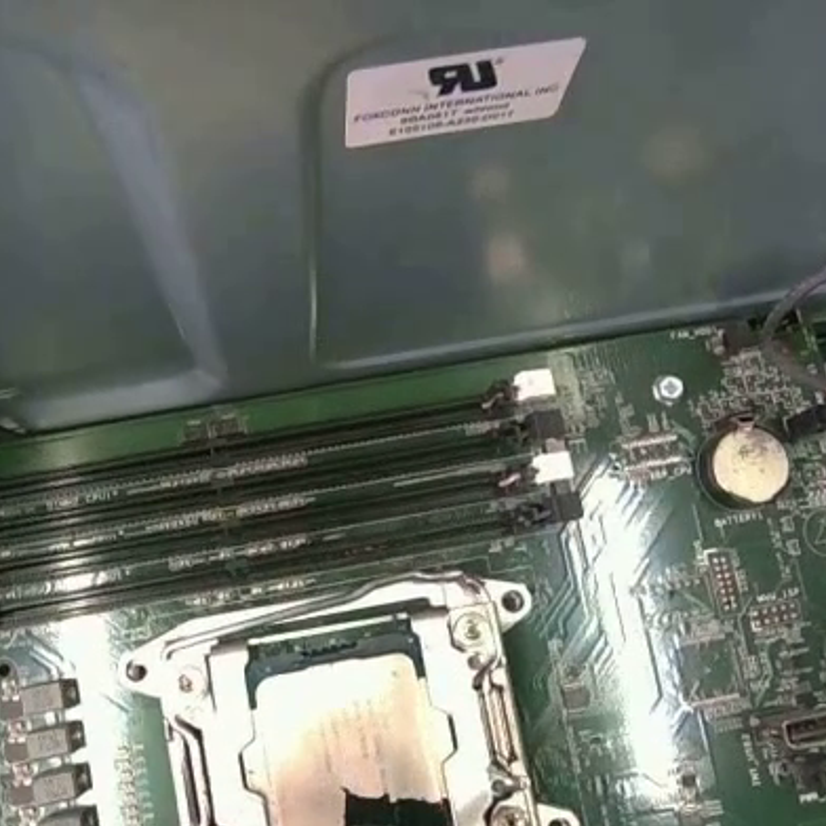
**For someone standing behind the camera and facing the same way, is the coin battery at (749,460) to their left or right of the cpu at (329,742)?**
right

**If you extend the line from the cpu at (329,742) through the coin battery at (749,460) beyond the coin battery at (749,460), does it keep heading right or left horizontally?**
right

